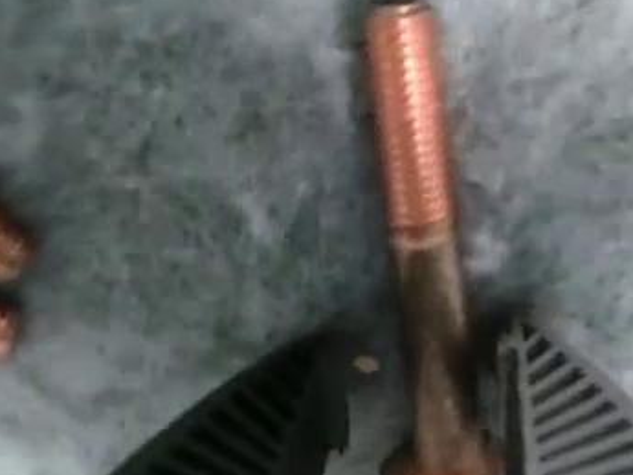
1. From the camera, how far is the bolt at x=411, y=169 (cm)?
10.0 centimeters
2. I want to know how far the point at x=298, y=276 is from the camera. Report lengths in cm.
11.2 centimeters
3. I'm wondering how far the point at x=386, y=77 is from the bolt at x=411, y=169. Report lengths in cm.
1.2 centimeters
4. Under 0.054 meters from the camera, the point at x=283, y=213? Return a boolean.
false
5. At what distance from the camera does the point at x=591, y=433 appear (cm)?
9.5 centimeters
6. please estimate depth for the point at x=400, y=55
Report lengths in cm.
9.5 centimeters
